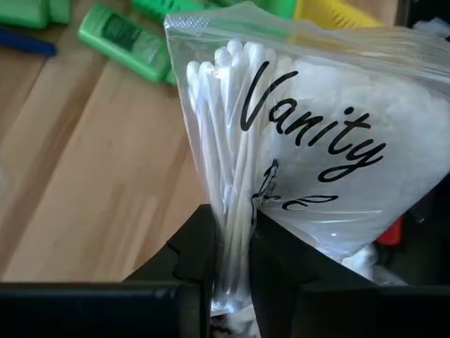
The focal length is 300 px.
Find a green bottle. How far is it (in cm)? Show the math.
Location: (109, 32)
Opposite edges: (121, 63), (141, 28)
Span in pixels = √((141 - 121)² + (63 - 28)²) = 40 px
Real span ≈ 3.5 cm
Distance from the camera = focal length · real span / span in pixels = 300 · 3.5 / 40 = 26.2 cm
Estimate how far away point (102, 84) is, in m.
0.270
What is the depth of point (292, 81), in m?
0.081
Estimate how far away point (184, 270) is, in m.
0.062
